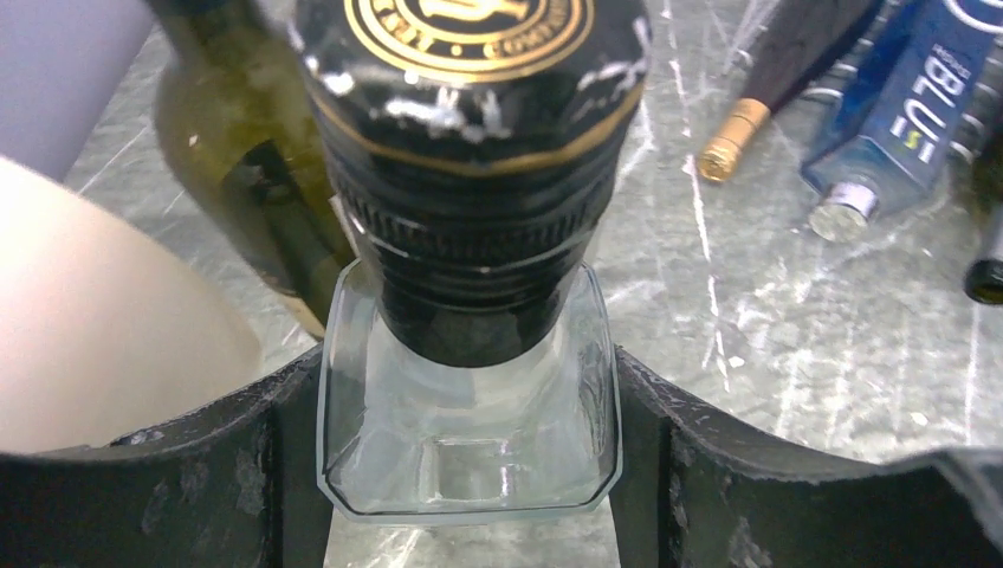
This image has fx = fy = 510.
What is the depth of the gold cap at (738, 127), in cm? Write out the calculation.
Physical size ≈ 6.7 cm
Edge pixels: (707, 177), (756, 101)
Size in the image = √((756 − 707)² + (177 − 101)²) = 90 px
Distance from the camera = focal length × physical size / size in the image = 510 × 6.7 / 90 = 38.0 cm
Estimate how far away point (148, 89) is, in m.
0.453
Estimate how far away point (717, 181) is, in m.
0.399
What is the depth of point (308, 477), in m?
0.102
